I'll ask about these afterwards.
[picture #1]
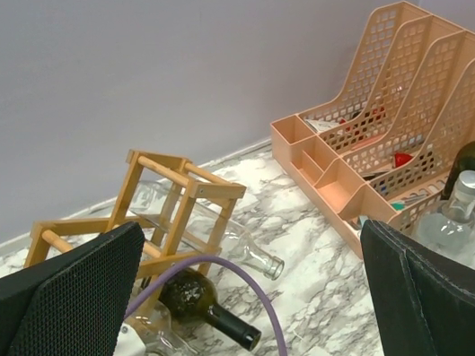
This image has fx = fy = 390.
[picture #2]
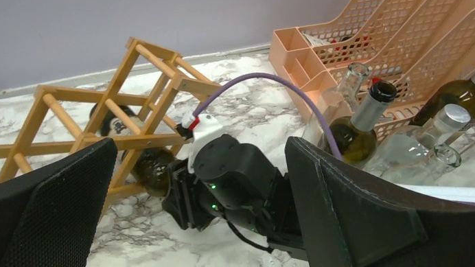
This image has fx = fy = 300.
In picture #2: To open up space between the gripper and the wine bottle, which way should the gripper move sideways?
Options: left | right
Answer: left
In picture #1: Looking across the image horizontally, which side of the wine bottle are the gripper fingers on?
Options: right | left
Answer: right
